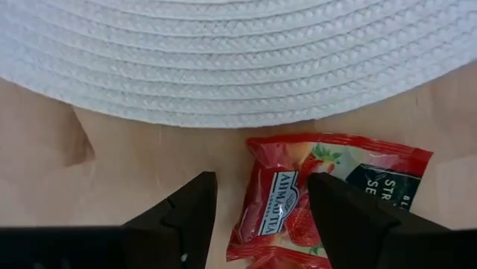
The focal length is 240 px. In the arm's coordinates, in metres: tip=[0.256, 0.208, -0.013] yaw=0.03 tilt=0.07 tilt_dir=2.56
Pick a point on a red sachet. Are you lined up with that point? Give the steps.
Red sachet: at (298, 223)
Going straight down, the gripper lands at: (263, 176)
Offset right in the picture ≈ 0.015 m
Offset up in the picture ≈ -0.013 m
Picture right, in the arm's axes = (cos(yaw), sin(yaw)) = (cos(0.03), sin(0.03)) = (1.000, 0.030)
Picture up, in the arm's axes = (-sin(yaw), cos(yaw)) = (-0.030, 1.000)
Move = offset right × picture right + offset up × picture up = 0.015 × (1.000, 0.030) + (-0.013) × (-0.030, 1.000) = (0.015, -0.013) m
Goal = tip + move = (0.256, 0.208) + (0.015, -0.013) = (0.271, 0.195) m
Length of the move = √(0.015² + (-0.013)²) = 0.01985 m
Lined up (within 0.02 m)? 0.01985 < 0.02, so yes
